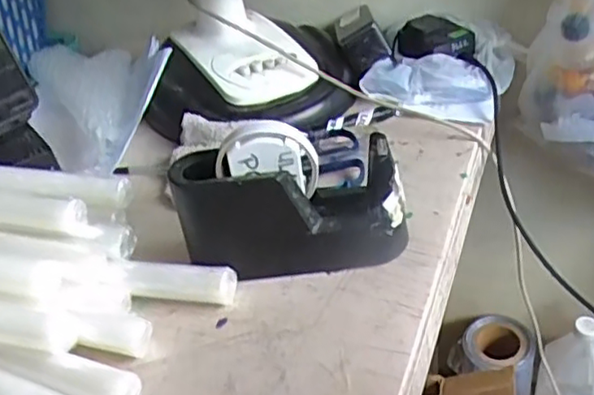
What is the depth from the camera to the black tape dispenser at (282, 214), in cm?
54.6
